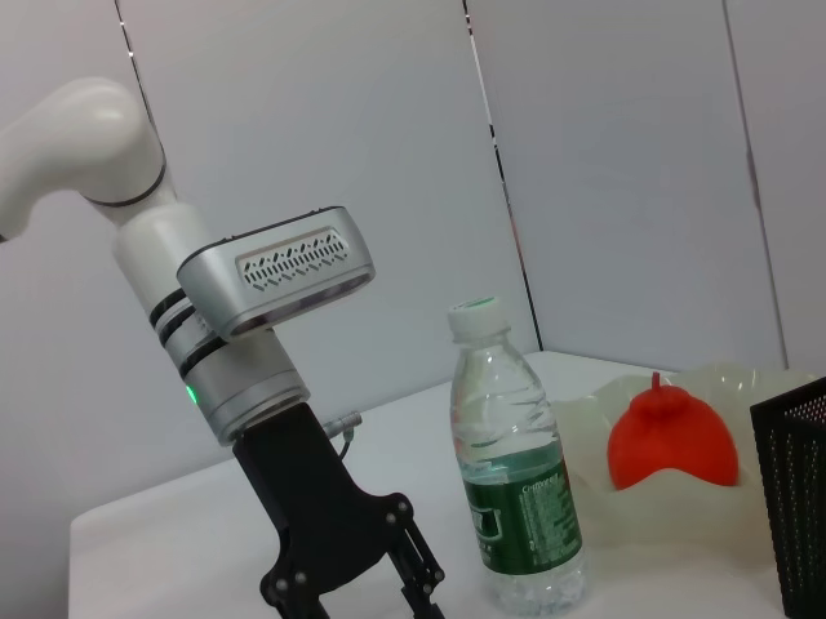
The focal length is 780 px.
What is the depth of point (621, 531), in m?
0.49
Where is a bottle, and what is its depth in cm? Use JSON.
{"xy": [518, 502], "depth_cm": 42.0}
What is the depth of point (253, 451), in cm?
38.2
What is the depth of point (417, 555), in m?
0.40
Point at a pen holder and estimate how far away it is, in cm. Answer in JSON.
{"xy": [794, 502], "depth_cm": 36.1}
